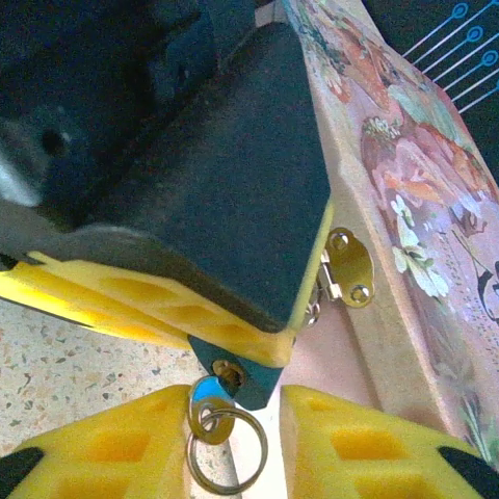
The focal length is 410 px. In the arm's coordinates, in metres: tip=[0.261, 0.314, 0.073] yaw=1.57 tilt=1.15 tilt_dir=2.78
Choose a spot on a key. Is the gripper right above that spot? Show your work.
Key: at (206, 396)
Spot straight below the gripper: (237, 404)
Offset right in the picture ≈ -0.008 m
Offset up in the picture ≈ 0.001 m
Picture right, in the arm's axes = (cos(yaw), sin(yaw)) = (cos(1.57), sin(1.57)) = (0.001, 1.000)
Picture up, in the arm's axes = (-sin(yaw), cos(yaw)) = (-1.000, 0.001)
Move = offset right × picture right + offset up × picture up = -0.008 × (0.001, 1.000) + 0.001 × (-1.000, 0.001) = (-0.001, -0.008) m
Target = tip + move = (0.261, 0.314) + (-0.001, -0.008) = (0.260, 0.306) m
Distance to move = √((-0.001)² + (-0.008)²) = 0.008 m
Lined up (within 0.02 m)? 0.008 < 0.02, so yes
